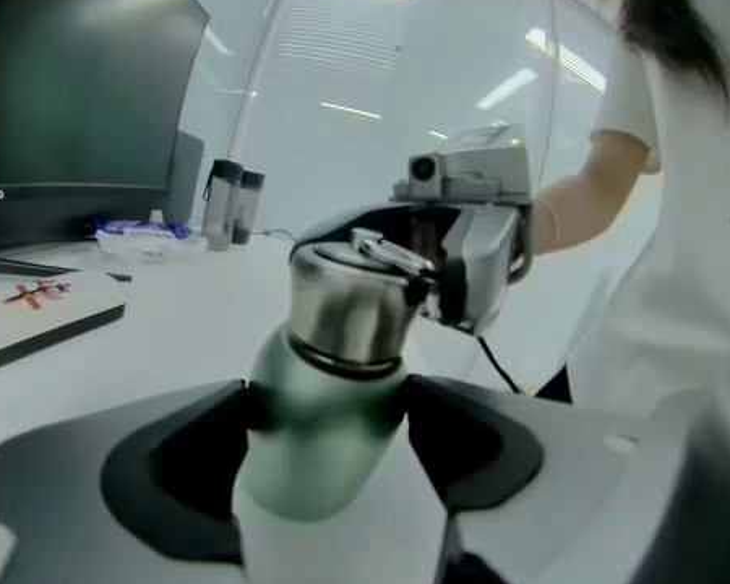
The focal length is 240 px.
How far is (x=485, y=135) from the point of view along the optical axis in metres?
0.157

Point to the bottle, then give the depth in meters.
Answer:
(315, 420), 0.089 meters

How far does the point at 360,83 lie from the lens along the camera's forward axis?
2.188ft

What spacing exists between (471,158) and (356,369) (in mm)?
150

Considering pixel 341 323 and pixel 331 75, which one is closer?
pixel 341 323

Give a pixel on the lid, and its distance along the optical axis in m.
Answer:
[349,297], 0.086 m

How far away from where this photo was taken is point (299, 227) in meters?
0.818

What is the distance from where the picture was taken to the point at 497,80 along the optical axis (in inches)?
26.63

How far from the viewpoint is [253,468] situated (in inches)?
4.10

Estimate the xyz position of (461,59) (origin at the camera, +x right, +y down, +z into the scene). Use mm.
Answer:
(393, -820, 647)

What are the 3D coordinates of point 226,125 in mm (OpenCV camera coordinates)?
(-448, -554, 613)

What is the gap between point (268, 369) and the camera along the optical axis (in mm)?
94

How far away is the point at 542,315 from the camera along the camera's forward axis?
97.2 centimetres

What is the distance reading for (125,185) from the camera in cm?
22.2

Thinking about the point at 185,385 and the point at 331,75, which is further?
the point at 331,75

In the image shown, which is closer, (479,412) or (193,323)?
(479,412)

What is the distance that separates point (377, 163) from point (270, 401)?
829 mm

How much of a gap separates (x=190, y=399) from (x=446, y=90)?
1.030 m

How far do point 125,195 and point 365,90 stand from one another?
800 mm
